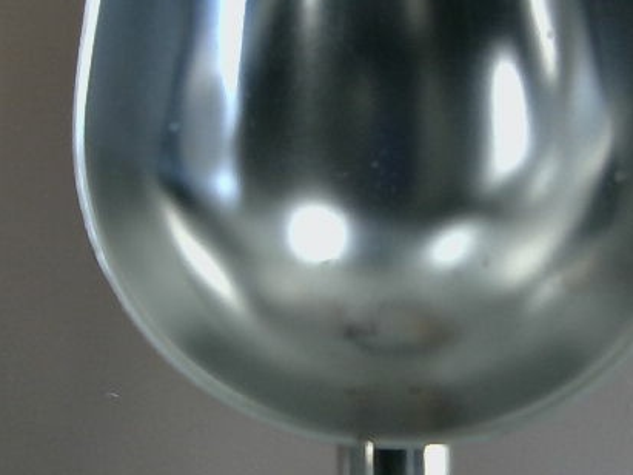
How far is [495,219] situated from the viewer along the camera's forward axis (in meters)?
0.130

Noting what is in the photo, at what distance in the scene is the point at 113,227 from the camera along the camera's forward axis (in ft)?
0.401

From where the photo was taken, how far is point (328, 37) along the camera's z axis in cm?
14.2

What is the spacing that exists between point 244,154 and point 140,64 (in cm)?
2.7

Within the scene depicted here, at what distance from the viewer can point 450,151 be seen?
139mm

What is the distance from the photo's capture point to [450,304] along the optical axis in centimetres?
12.3

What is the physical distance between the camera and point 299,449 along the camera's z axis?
0.435 metres

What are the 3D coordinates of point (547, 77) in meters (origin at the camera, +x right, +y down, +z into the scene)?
(0.045, -0.031, 0.139)

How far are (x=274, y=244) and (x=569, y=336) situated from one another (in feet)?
0.172

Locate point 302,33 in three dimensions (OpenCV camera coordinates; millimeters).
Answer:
(-3, -40, 138)

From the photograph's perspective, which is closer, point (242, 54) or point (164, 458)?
point (242, 54)

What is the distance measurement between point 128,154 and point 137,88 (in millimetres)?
14

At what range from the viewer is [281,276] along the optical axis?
125 millimetres

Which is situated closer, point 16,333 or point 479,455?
point 16,333

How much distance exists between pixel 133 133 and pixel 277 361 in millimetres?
49

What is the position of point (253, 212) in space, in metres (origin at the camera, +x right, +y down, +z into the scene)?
(-0.011, -0.005, 0.128)

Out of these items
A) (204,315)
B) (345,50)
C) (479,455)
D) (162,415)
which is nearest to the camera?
(204,315)

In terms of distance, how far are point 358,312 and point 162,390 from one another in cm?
31.1

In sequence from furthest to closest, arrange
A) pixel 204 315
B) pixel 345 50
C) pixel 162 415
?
pixel 162 415
pixel 345 50
pixel 204 315

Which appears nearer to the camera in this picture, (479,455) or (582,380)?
(582,380)

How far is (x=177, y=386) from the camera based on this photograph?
410 millimetres

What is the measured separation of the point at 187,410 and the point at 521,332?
1.072 feet

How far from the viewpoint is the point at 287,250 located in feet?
0.417
